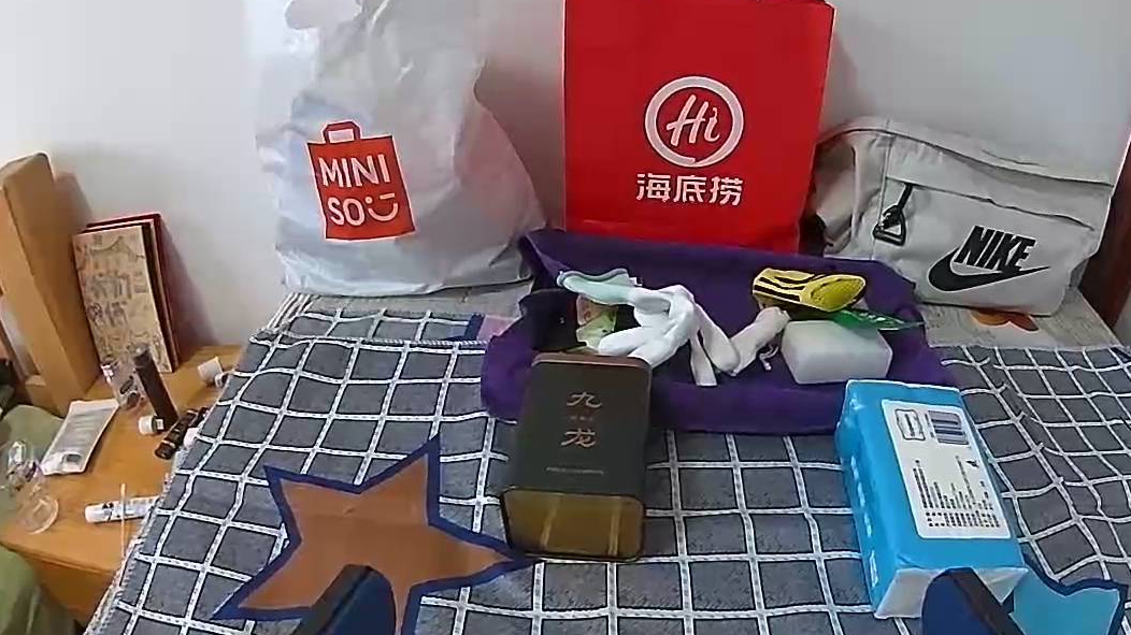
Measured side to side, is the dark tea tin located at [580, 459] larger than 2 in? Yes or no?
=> yes
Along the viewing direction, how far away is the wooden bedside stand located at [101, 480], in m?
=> Approximately 0.567 m.
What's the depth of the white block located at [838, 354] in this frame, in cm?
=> Its depth is about 50.4 cm.
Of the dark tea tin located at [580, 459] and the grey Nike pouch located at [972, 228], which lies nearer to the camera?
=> The dark tea tin, by the look of it.
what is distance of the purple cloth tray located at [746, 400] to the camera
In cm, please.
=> I'd estimate 45.9 cm.
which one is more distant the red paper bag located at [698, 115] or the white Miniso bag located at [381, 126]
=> The red paper bag is farther.
